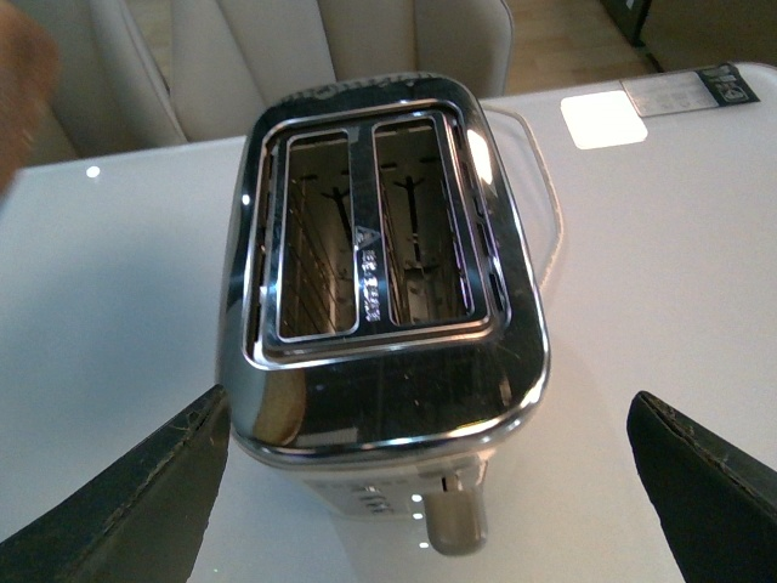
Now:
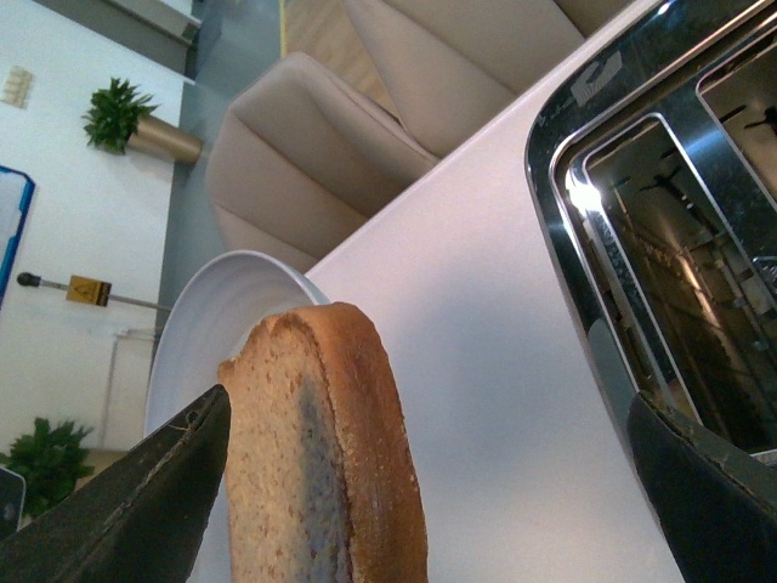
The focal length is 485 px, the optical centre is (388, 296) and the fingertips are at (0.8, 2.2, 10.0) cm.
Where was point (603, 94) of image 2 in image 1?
[324, 105]
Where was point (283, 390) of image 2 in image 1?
out of view
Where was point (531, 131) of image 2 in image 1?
[267, 110]
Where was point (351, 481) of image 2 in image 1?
out of view
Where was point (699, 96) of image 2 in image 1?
[373, 137]
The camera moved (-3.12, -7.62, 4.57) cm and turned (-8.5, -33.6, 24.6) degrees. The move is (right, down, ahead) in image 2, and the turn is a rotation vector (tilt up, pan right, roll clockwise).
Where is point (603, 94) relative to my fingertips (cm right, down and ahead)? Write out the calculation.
Match in image 1: (324, 105)
Lens distortion: small
With the camera's turn undone = (324, 105) rotated by (8.5, 33.6, -24.6) degrees = (515, -10)
Disparity in y = -10 - 94 = -104 px
Pixels from centre = -10 - 296 = -306 px
Depth = (focal length · move down - pixels from centre · move ahead) / disparity = (485 · (-7.62) - (-306) · 4.57) / (-104) = (-3695.7 - (-1398.42)) / (-104) = -2297.28 / (-104) = 22.1 cm
Right of the camera = (x - centre x) · depth / focal length = (603 - 388) · 22.1 / 485 = 9.8 cm
Down from the camera = (y - centre y) · depth / focal length = (94 - 296) · 22.1 / 485 = -9.2 cm
Offset = (right, down, depth) - fingertips = (9.8, -9.2, 22.1) - (0.8, 2.2, 10.0) = (9.0, -11.4, 12.1) cm
Would the fingertips close on that exact spot? no
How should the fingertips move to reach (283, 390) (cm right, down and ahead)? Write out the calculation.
Match in image 1: out of view, so can't triangulate
Depth by eye ≈ 13.9 cm
Right of the camera = (x - centre x) · depth / focal length = (283 - 388) · 13.9 / 485 = -3.0 cm
Down from the camera = (y - centre y) · depth / focal length = (390 - 296) · 13.9 / 485 = 2.7 cm
Offset = (right, down, depth) - fingertips = (-3.0, 2.7, 13.9) - (0.8, 2.2, 10.0) = (-3.8, 0.5, 3.9) cm
Would the fingertips close on that exact spot? no
